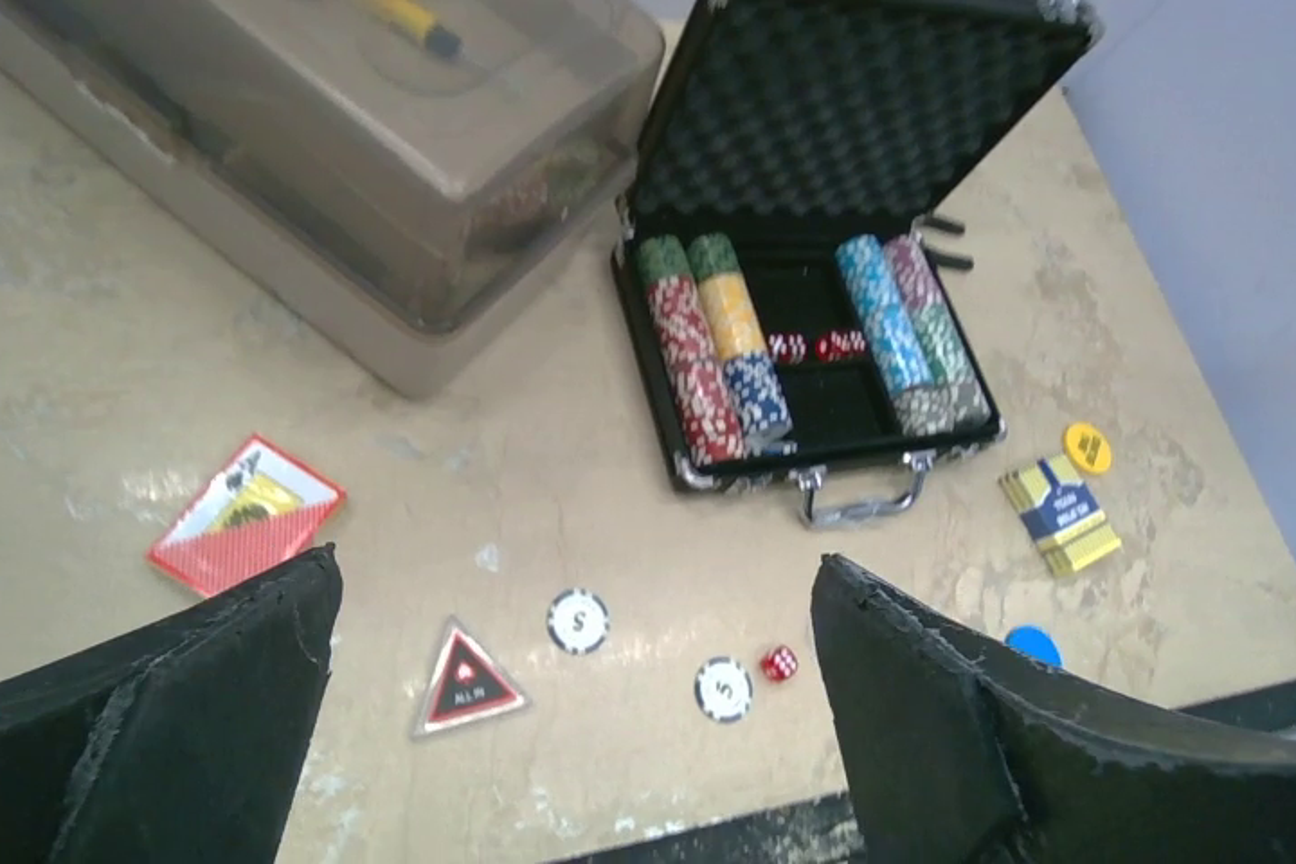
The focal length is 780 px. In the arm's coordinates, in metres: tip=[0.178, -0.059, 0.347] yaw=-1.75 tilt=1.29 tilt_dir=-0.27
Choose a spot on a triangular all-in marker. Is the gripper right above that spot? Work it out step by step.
Triangular all-in marker: pixel (470, 692)
Spot straight below the gripper: (426, 718)
Offset right in the image ≈ 0.024 m
Offset up in the image ≈ 0.014 m
Image right, in the arm's axes = (cos(yaw), sin(yaw)) = (cos(-1.75), sin(-1.75)) = (-0.178, -0.984)
Image up, in the arm's axes = (-sin(yaw), cos(yaw)) = (0.984, -0.178)
Move = offset right × image right + offset up × image up = 0.024 × (-0.178, -0.984) + 0.014 × (0.984, -0.178) = (0.010, -0.026) m
Target = tip + move = (0.178, -0.059) + (0.010, -0.026) = (0.188, -0.085) m
Distance to move = √(0.010² + (-0.026)²) = 0.028 m
Lined up (within 0.02 m)? 0.028 ≥ 0.02, so no
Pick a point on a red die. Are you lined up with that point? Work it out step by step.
Red die: pixel (778, 665)
Spot straight below the gripper: (426, 718)
Offset right in the image ≈ 0.224 m
Offset up in the image ≈ 0.038 m
Image right, in the arm's axes = (cos(yaw), sin(yaw)) = (cos(-1.75), sin(-1.75)) = (-0.178, -0.984)
Image up, in the arm's axes = (-sin(yaw), cos(yaw)) = (0.984, -0.178)
Move = offset right × image right + offset up × image up = 0.224 × (-0.178, -0.984) + 0.038 × (0.984, -0.178) = (-0.002, -0.227) m
Target = tip + move = (0.178, -0.059) + (-0.002, -0.227) = (0.176, -0.286) m
Distance to move = √((-0.002)² + (-0.227)²) = 0.227 m
Lined up (within 0.02 m)? 0.227 ≥ 0.02, so no
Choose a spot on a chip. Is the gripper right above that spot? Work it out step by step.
Chip: pixel (576, 611)
Spot straight below the gripper: (426, 718)
Offset right in the image ≈ 0.089 m
Offset up in the image ≈ 0.068 m
Image right, in the arm's axes = (cos(yaw), sin(yaw)) = (cos(-1.75), sin(-1.75)) = (-0.178, -0.984)
Image up, in the arm's axes = (-sin(yaw), cos(yaw)) = (0.984, -0.178)
Move = offset right × image right + offset up × image up = 0.089 × (-0.178, -0.984) + 0.068 × (0.984, -0.178) = (0.051, -0.100) m
Target = tip + move = (0.178, -0.059) + (0.051, -0.100) = (0.229, -0.159) m
Distance to move = √(0.051² + (-0.100)²) = 0.112 m
Lined up (within 0.02 m)? 0.112 ≥ 0.02, so no
